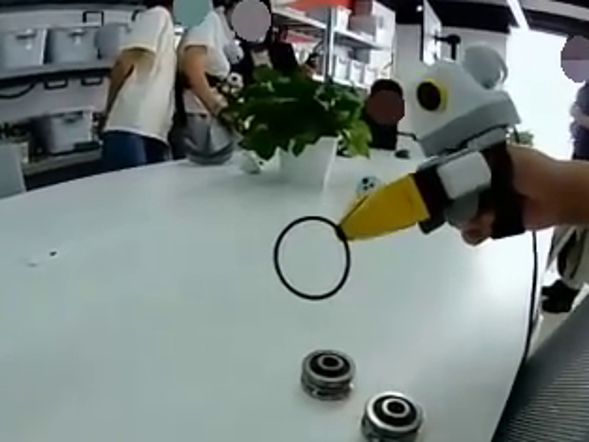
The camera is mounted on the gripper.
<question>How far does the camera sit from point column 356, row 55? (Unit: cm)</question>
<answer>Looks like 465.2 cm.</answer>
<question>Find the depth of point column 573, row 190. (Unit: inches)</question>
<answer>Estimated at 9.9 in.</answer>
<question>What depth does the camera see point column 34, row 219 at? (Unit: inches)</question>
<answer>It's 27.8 in away.</answer>
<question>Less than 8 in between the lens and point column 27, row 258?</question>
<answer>No</answer>
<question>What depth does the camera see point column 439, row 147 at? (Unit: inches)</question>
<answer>It's 11.3 in away.</answer>
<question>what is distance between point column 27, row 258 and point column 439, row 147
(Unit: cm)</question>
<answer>Looks like 56.8 cm.</answer>
